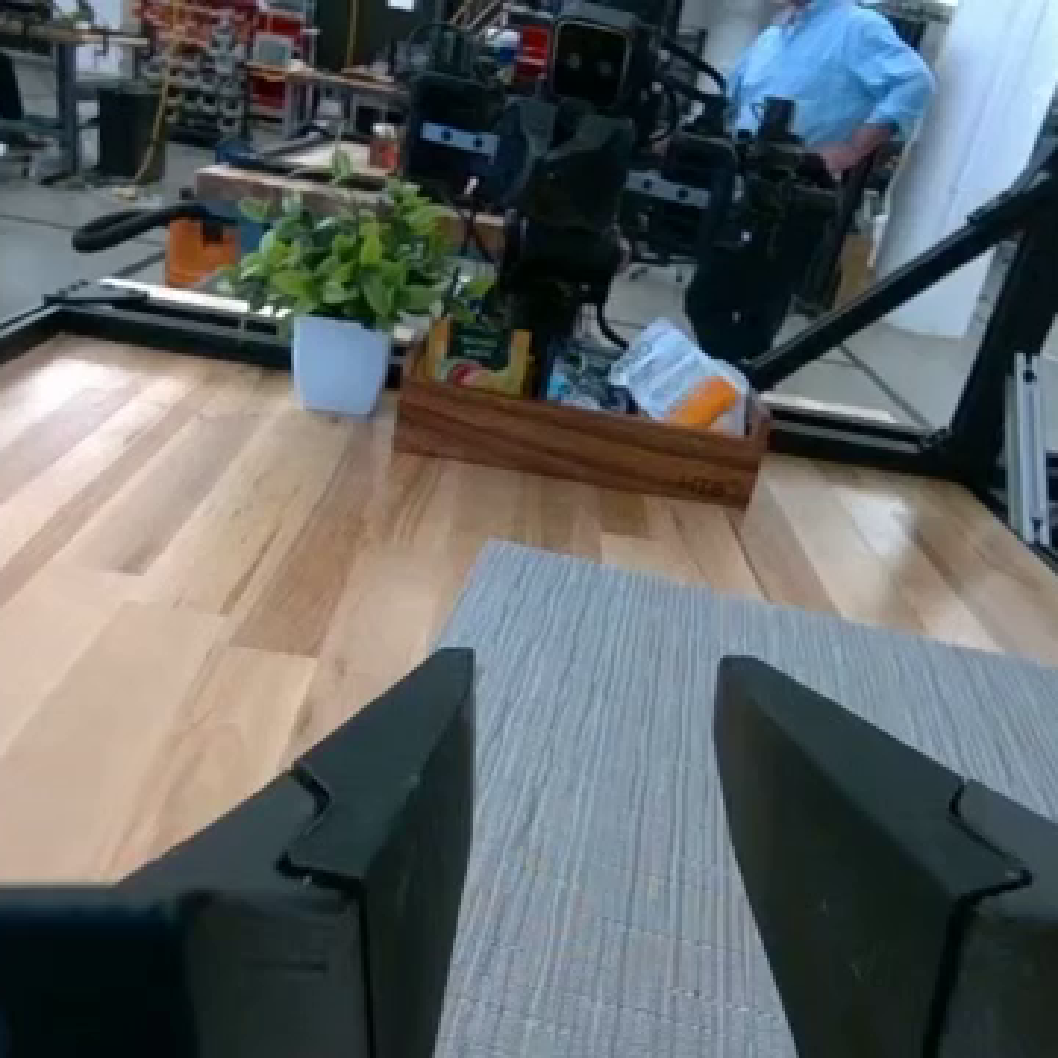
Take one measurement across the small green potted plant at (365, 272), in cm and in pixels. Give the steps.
True span: about 12.1 cm
Opposite edges: (291, 317), (445, 225)
Span in the image = sqrt((445 - 291)^2 + (317 - 225)^2) = 179 px
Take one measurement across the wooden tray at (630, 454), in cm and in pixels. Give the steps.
True span: about 23.9 cm
Opposite edges: (399, 417), (761, 455)
Span in the image = sqrt((761 - 399)^2 + (455 - 417)^2) = 364 px
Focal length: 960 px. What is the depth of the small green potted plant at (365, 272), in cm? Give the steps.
Distance = focal length * true span / span in the image = 960 * 12.1 / 179 = 64.9 cm
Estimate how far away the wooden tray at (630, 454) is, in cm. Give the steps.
Distance = focal length * true span / span in the image = 960 * 23.9 / 364 = 63.0 cm
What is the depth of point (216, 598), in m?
0.434
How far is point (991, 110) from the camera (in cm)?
379.6
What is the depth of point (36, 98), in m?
4.765
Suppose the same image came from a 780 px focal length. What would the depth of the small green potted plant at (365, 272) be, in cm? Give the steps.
Distance = focal length * true span / span in the image = 780 * 12.1 / 179 = 52.7 cm
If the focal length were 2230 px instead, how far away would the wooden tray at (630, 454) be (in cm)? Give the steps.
Distance = focal length * true span / span in the image = 2230 * 23.9 / 364 = 146.4 cm
